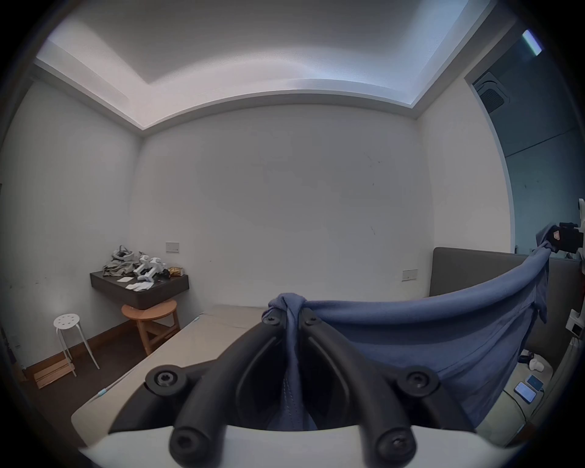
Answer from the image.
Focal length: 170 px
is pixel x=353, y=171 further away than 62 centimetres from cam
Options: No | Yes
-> Yes
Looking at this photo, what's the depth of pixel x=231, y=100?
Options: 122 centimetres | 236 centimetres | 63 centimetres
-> 122 centimetres
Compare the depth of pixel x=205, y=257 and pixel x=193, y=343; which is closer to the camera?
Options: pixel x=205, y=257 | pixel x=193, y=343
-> pixel x=193, y=343
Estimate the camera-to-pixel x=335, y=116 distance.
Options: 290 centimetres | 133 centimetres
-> 133 centimetres
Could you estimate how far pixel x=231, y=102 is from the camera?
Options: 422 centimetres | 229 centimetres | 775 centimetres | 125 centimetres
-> 125 centimetres
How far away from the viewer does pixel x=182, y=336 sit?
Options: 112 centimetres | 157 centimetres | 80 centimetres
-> 80 centimetres
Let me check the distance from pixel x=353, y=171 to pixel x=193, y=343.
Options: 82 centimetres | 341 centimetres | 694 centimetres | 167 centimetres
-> 167 centimetres
